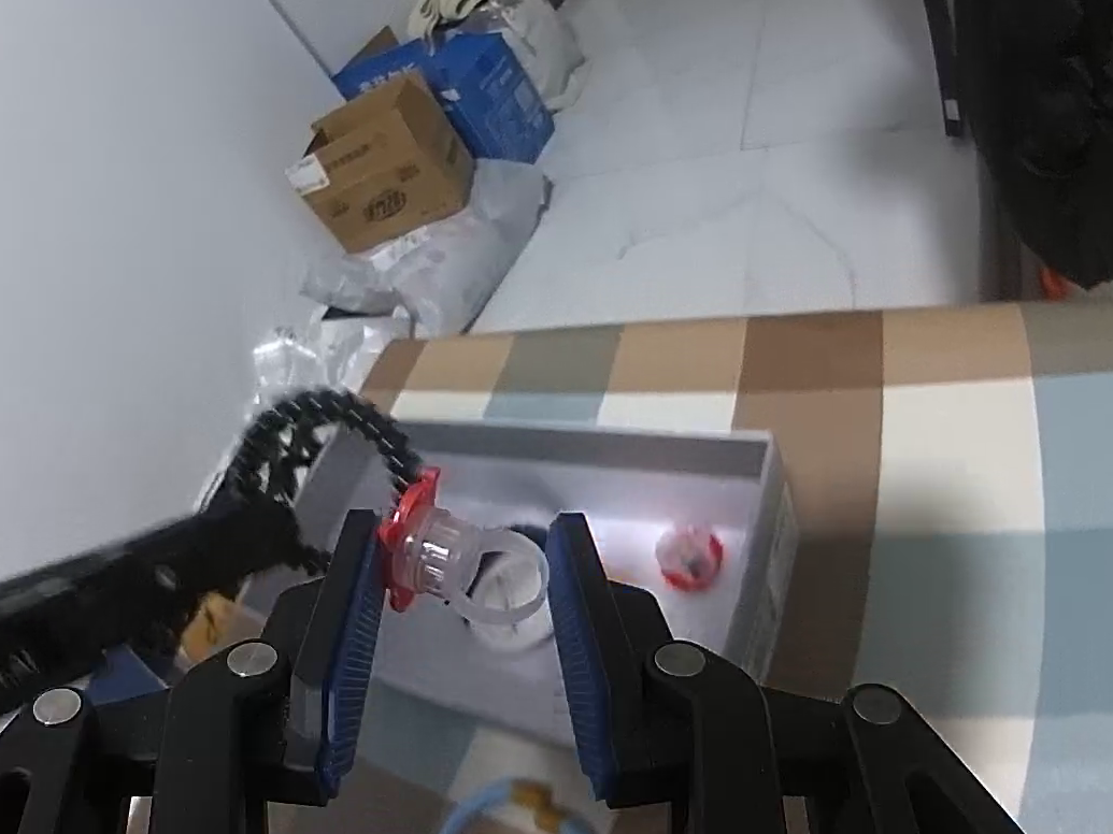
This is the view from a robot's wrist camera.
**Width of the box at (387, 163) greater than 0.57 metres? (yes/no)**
No

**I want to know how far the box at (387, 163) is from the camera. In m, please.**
1.080 metres

